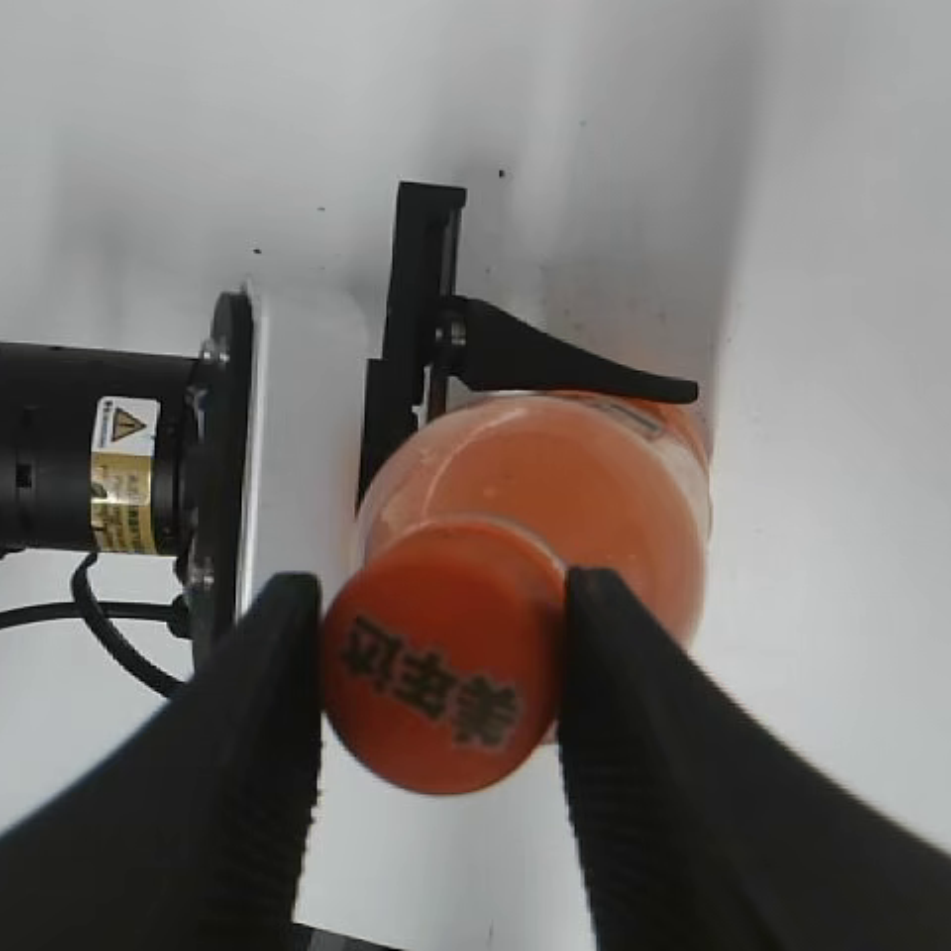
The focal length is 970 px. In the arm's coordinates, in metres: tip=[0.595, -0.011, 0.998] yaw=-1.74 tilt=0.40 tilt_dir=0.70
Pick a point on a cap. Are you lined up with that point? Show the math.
Cap: at (442, 680)
Spot straight below the gripper: (447, 644)
Offset right in the image ≈ 0.005 m
Offset up in the image ≈ 0.002 m
Image right, in the arm's axes = (cos(yaw), sin(yaw)) = (cos(-1.74), sin(-1.74)) = (-0.168, -0.986)
Image up, in the arm's axes = (-sin(yaw), cos(yaw)) = (0.986, -0.168)
Move = offset right × image right + offset up × image up = 0.005 × (-0.168, -0.986) + 0.002 × (0.986, -0.168) = (0.001, -0.005) m
Goal = tip + move = (0.595, -0.011) + (0.001, -0.005) = (0.596, -0.016) m
Length of the move = √(0.001² + (-0.005)²) = 0.005 m
Lined up (within 0.02 m)? 0.005 < 0.02, so yes
